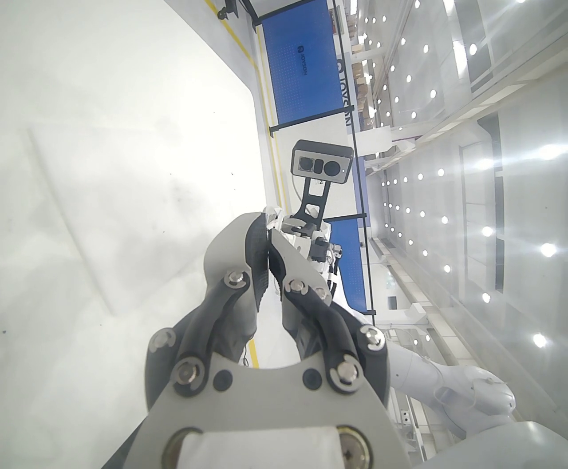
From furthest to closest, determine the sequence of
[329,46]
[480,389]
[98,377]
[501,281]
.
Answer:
[501,281] > [329,46] > [480,389] > [98,377]

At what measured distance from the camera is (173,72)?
333 mm

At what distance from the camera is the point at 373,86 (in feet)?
19.442

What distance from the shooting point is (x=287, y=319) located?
9.4 centimetres

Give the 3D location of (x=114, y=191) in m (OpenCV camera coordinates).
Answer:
(-0.182, -0.049, 0.233)

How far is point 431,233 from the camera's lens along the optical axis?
5387 mm

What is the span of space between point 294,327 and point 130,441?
30.0cm

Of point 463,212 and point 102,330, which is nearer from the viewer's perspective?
point 102,330

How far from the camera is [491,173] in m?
3.781

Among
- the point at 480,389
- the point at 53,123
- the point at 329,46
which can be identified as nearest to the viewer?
the point at 53,123

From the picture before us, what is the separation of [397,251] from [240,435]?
7.549 meters

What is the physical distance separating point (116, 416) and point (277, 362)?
8.808 feet

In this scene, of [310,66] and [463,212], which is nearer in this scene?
[310,66]

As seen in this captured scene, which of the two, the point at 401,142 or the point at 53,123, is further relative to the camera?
the point at 401,142

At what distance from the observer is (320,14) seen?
2.470 meters

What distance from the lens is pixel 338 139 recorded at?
285.8 centimetres

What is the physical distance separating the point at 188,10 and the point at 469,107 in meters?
4.911

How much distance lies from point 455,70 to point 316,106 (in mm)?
3412

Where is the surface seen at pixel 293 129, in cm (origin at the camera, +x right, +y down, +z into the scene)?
(25.9, -151.4, 300.6)

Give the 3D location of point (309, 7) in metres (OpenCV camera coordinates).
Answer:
(0.424, -2.866, 2.481)

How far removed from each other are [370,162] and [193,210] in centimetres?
685.4

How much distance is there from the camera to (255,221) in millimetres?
120

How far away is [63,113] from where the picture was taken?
0.605ft
